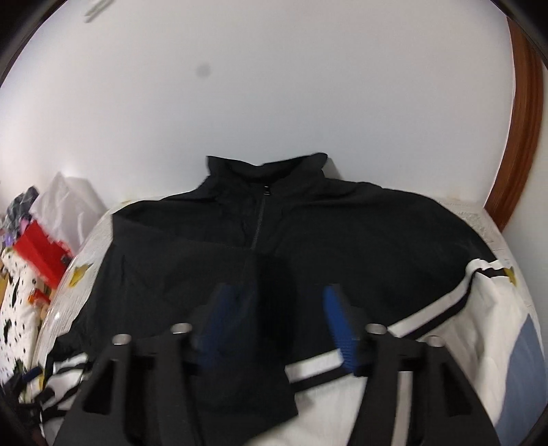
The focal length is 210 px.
- the spot at pixel (x=179, y=383) z distance from camera: 45 mm.
- the spot at pixel (x=183, y=158) depth value: 346 mm.
- distance between the spot at pixel (x=453, y=194) and the spot at pixel (x=292, y=263): 369 mm.
- which nearer the spot at pixel (x=453, y=194) vs the spot at pixel (x=292, y=263): The spot at pixel (x=292, y=263).
- the spot at pixel (x=137, y=99) camera depth: 249 mm.
- d(the spot at pixel (x=137, y=99), the spot at pixel (x=176, y=235)): 251 mm.
- nearer item, the spot at pixel (x=420, y=255) vs the spot at pixel (x=176, y=235): The spot at pixel (x=420, y=255).
